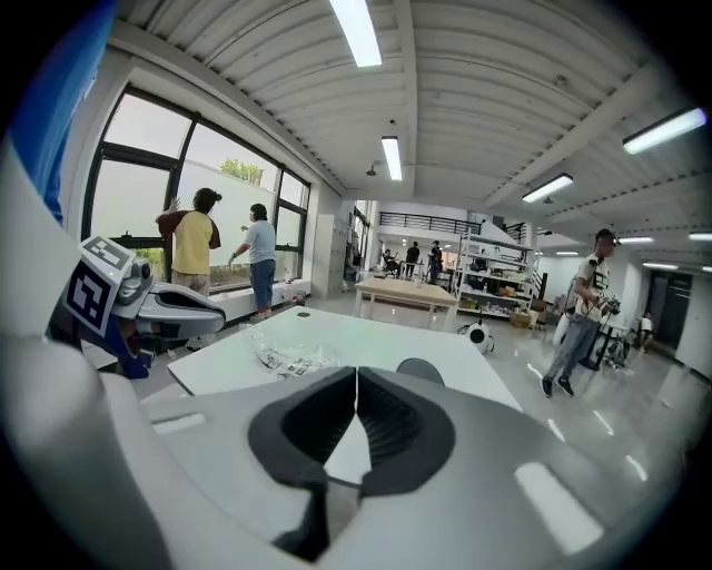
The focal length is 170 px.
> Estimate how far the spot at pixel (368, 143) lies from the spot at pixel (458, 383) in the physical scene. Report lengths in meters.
3.155 meters.
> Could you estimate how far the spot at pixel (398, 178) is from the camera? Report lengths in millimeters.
2675 millimeters.
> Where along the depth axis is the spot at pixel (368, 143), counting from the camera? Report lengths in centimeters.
223.7 centimeters.
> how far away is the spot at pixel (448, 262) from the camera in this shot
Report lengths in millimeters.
4758 millimeters.
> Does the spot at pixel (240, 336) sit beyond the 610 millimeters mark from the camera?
Nope.
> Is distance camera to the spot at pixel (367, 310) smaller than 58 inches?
Nope.
